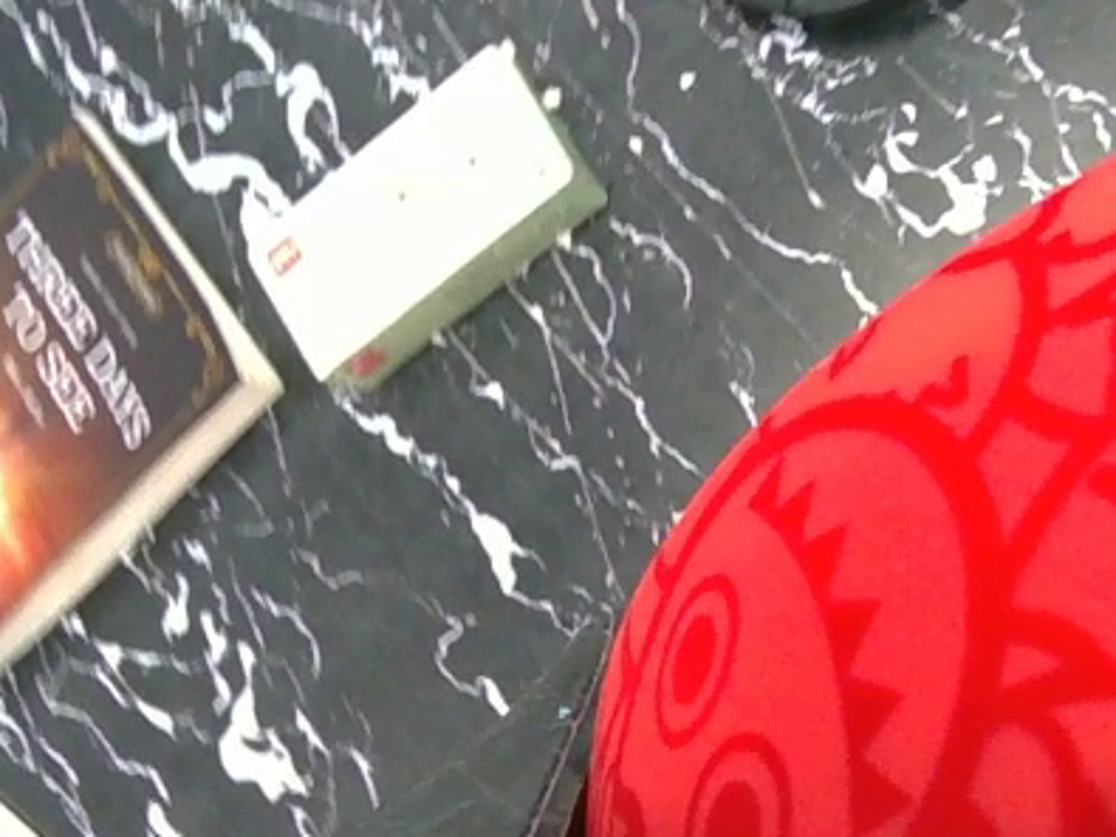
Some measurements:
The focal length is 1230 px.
If you moved each item into the custom-cut foam slot meant for the other, which would refuse to go in, the small white box located at (x=467, y=185) or the book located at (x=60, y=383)?
Answer:
The book
Which side of centre, right or left, is the only one the book is present in?
Answer:
Left
